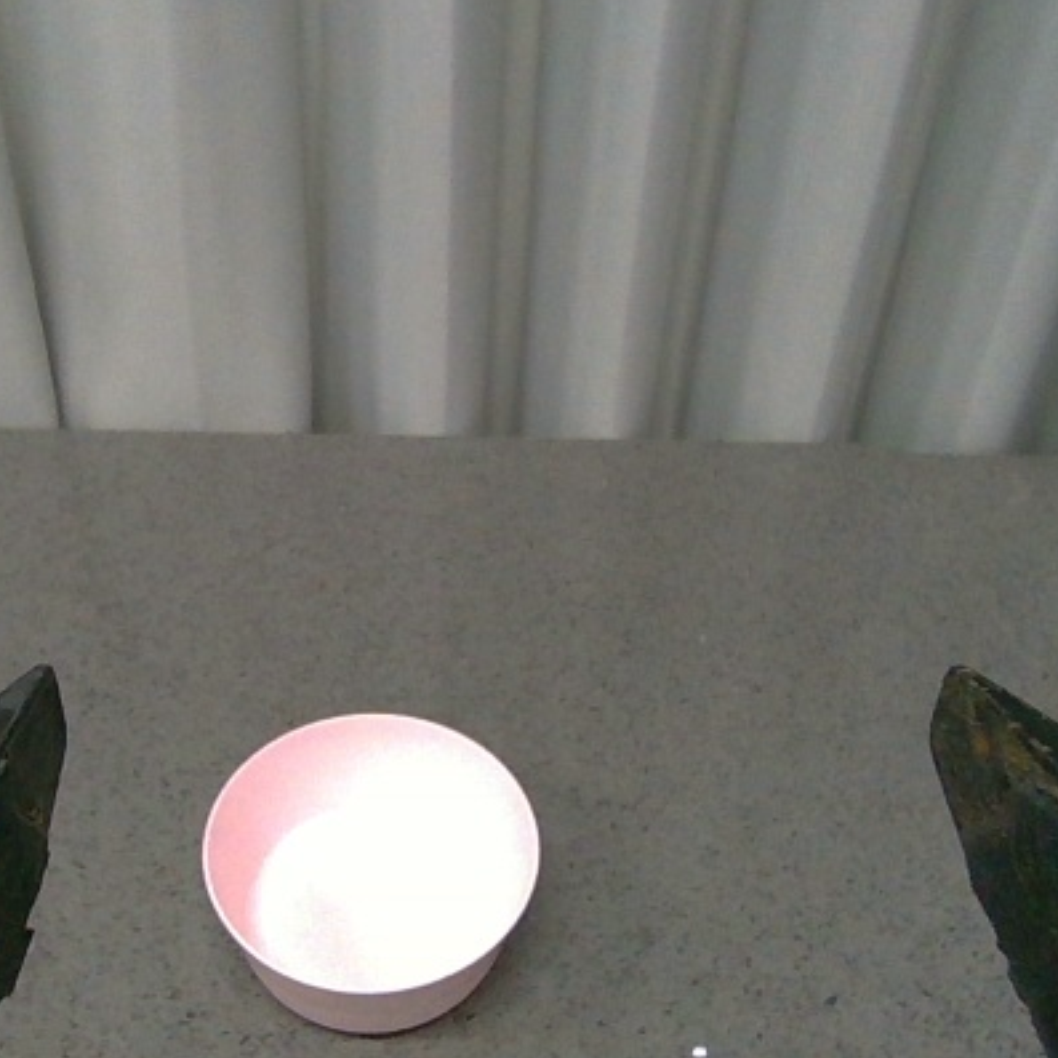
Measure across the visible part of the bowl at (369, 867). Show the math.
Physical size: about 12.1 cm
Edge pixels: (277, 997), (454, 731)
Size in the image = sqrt((454 - 277)^2 + (997 - 731)^2) = 320 px
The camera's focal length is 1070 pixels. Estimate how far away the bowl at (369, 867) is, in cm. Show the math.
Distance = focal length * physical size / size in the image = 1070 * 12.1 / 320 = 40.5 cm
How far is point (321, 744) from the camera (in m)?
0.434
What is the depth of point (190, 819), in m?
0.449
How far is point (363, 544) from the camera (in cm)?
61.7
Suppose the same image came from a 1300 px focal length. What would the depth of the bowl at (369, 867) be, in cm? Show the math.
Distance = focal length * physical size / size in the image = 1300 * 12.1 / 320 = 49.2 cm
